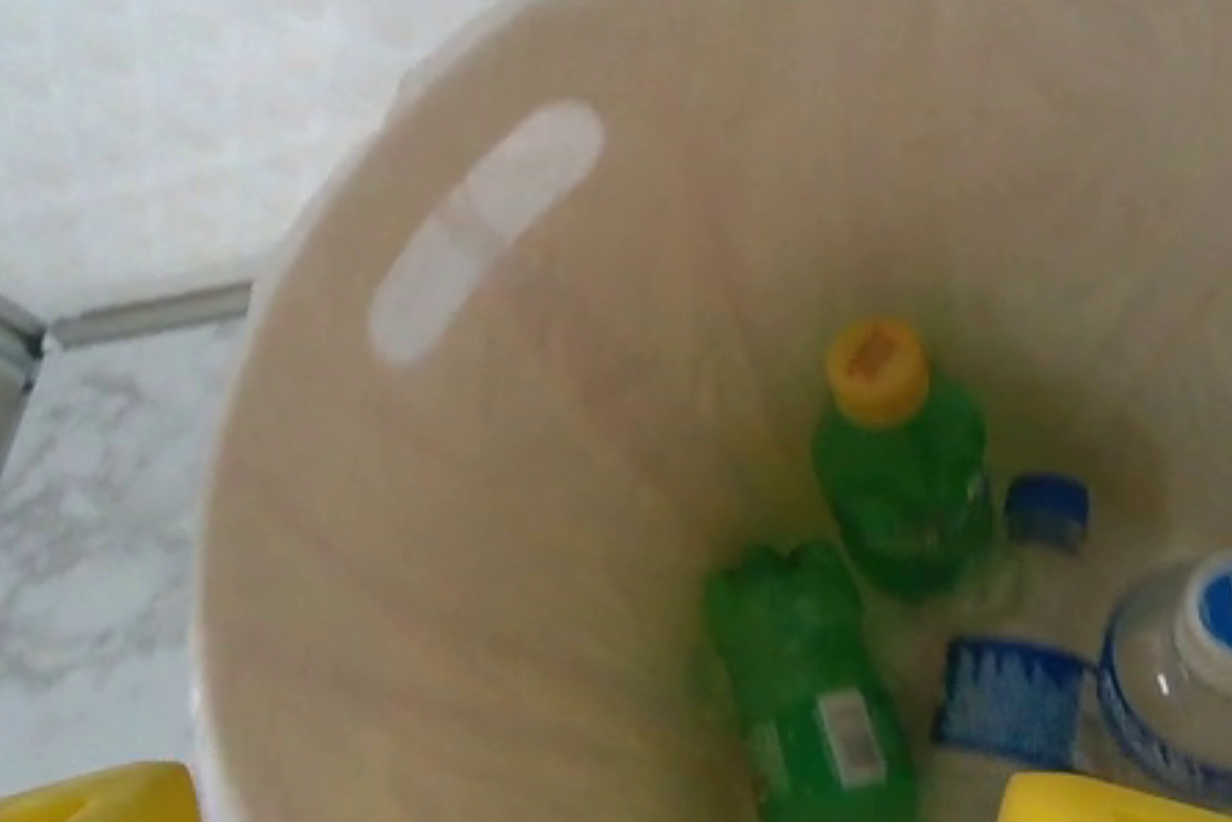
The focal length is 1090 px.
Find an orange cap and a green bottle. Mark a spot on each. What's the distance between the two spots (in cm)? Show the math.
Orange cap: pixel (877, 365), depth ≈ 34.8 cm
Green bottle: pixel (902, 428), depth ≈ 36.1 cm
Offset across the image ≈ 2.4 cm
Depth offset = 36.1 - 34.8 = 1.3 cm
Distance = sqrt(offset across the image^2 + depth offset^2) = sqrt(2.4^2 + 1.3^2) = 2.7 cm
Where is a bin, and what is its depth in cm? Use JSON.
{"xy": [1117, 117], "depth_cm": 27.1}
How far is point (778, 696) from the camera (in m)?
0.40
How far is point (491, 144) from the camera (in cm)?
28.6
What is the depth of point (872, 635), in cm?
42.1
